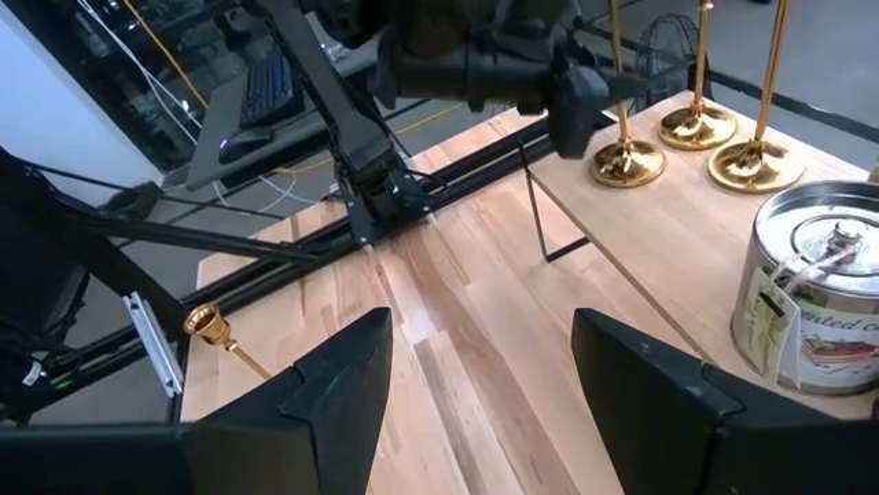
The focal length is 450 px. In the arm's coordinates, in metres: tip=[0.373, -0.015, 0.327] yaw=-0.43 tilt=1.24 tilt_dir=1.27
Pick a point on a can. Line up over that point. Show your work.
Can: pixel (813, 246)
Where the gripper would land: below the picture
Error right in the picture: about 0.135 m
Error up in the picture: about 0.088 m
Picture right, in the arm's axes = (cos(yaw), sin(yaw)) = (cos(-0.43), sin(-0.43)) = (0.909, -0.417)
Picture up, in the arm's axes = (-sin(yaw), cos(yaw)) = (0.417, 0.909)
Move = error right * picture right + error up * picture up = 0.135 * (0.909, -0.417) + 0.088 * (0.417, 0.909) = (0.159, 0.024) m
Target = tip + move = (0.373, -0.015) + (0.159, 0.024) = (0.532, 0.009) m
Distance to move = sqrt(0.159^2 + 0.024^2) = 0.161 m
Already lined up (within 0.02 m)? 0.161 >= 0.02, so no
